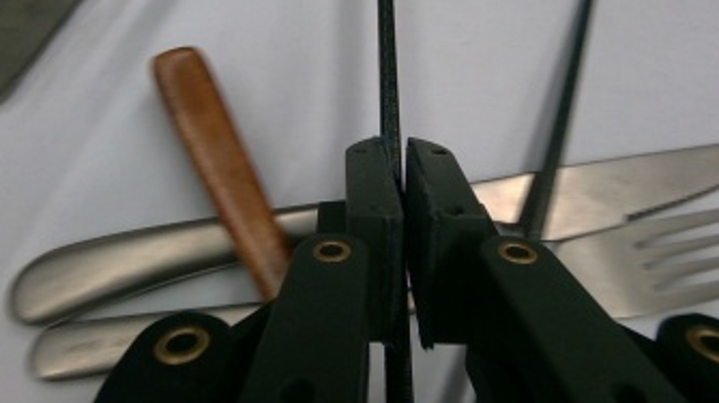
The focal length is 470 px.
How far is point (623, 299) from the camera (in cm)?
12.4
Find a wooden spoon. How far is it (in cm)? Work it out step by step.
Pixel: (215, 157)
Opposite edges: (202, 182), (249, 161)
Span in the image = sqrt((249 - 202)^2 + (182 - 161)^2) = 51 px
Real span ≈ 1.3 cm
Distance = focal length * real span / span in the image = 470 * 1.3 / 51 = 12.0 cm
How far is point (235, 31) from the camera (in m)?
0.160
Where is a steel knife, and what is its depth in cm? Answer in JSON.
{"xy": [651, 181], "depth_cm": 14.0}
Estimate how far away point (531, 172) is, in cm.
13.8
